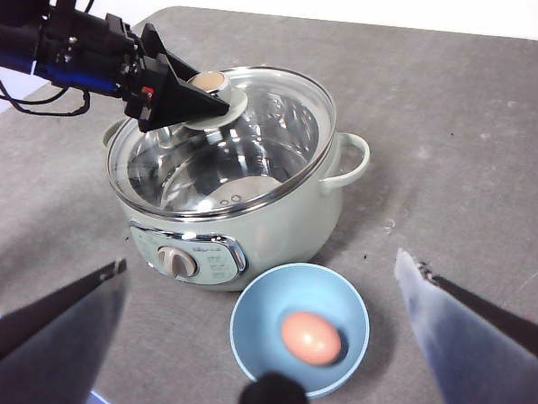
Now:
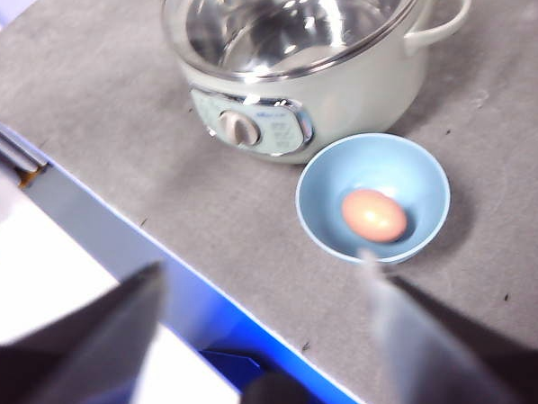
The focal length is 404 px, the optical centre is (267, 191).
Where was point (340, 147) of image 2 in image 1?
[271, 275]
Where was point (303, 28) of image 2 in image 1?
[236, 164]
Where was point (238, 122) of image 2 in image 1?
[176, 257]
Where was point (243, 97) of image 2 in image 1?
[180, 234]
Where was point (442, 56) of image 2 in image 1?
[354, 189]
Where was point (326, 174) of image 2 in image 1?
[260, 301]
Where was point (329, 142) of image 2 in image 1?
[261, 271]
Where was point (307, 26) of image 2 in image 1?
[239, 162]
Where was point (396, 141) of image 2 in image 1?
[320, 270]
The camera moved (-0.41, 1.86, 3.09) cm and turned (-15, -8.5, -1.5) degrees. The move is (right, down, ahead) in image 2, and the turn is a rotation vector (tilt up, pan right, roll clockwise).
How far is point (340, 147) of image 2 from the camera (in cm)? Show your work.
In image 1: (271, 275)
Lens distortion: small
With the camera's turn undone = (271, 275) rotated by (15, 8.5, 1.5) degrees = (330, 169)
Shift in y = 169 - 147 = 22 px
Pixels from centre = 169 - 191 = -22 px
Depth = (focal length * move down - pixels from centre * move ahead) / shift = (404 * 1.86 - (-22) * 3.09) / 22 = (751.44 - (-67.98)) / 22 = 819.42 / 22 = 37.2 cm
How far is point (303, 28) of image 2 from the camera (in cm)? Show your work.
In image 1: (236, 164)
Lens distortion: small
With the camera's turn undone = (236, 164) rotated by (15, 8.5, 1.5) degrees = (299, 53)
Shift in y = 53 - 28 = 25 px
Pixels from centre = 53 - 191 = -138 px
Depth = (focal length * move down - pixels from centre * move ahead) / shift = (404 * 1.86 - (-138) * 3.09) / 25 = (751.44 - (-426.42)) / 25 = 1177.86 / 25 = 47.1 cm
